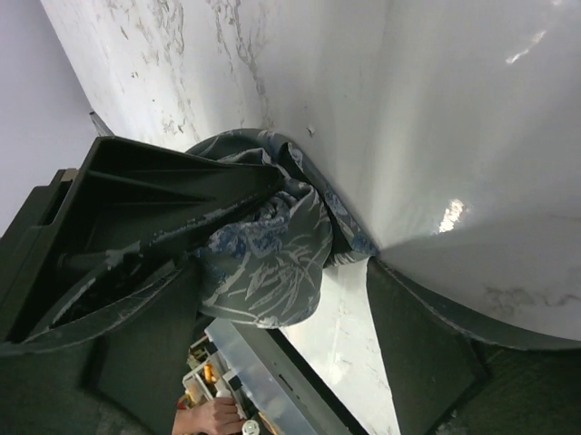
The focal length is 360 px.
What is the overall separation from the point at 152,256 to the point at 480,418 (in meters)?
0.11

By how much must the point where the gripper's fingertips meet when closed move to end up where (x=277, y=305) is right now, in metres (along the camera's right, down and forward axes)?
(-0.003, 0.017, 0.005)

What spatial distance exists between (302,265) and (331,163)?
44mm

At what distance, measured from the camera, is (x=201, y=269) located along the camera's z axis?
138mm

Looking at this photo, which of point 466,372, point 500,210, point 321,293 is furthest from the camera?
point 321,293

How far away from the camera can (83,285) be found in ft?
0.36

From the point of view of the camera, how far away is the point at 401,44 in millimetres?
89

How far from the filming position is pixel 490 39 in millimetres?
73

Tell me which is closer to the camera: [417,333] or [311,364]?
[417,333]

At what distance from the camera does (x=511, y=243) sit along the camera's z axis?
0.09 metres

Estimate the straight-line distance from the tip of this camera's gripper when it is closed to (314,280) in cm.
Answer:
1.9

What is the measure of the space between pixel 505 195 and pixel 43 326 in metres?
0.13

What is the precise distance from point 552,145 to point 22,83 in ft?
2.37

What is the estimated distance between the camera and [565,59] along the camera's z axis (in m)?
0.07

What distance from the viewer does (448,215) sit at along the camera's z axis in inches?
4.13

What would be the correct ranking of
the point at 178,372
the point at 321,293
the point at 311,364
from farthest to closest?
1. the point at 311,364
2. the point at 321,293
3. the point at 178,372

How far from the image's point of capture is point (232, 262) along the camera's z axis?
0.433 ft

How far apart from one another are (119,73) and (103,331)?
0.33 meters

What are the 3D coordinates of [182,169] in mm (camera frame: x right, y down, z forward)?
(-47, -22, 156)

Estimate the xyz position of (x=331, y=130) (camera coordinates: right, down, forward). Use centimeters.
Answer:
(1.6, -3.2, 12.9)

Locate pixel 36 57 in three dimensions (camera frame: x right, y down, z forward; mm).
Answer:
(-402, -257, 560)

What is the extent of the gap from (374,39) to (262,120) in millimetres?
77

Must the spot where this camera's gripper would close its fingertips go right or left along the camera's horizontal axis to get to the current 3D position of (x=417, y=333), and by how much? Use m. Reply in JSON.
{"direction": "right", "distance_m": 0.036}

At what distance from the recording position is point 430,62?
0.282 ft

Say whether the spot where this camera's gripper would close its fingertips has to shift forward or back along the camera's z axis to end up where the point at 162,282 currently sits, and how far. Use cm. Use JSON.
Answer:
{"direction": "back", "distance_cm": 3.4}

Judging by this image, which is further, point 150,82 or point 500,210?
point 150,82
